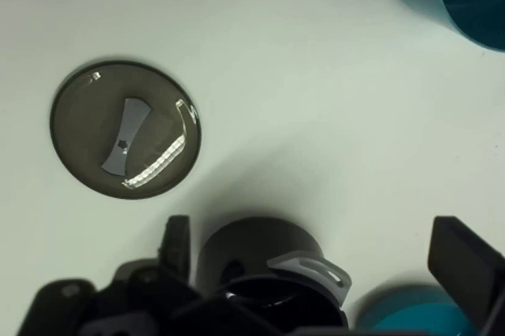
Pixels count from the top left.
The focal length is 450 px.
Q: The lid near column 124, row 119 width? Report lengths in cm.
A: 11.2 cm, roughly.
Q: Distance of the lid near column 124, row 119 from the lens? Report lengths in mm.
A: The depth is 331 mm.
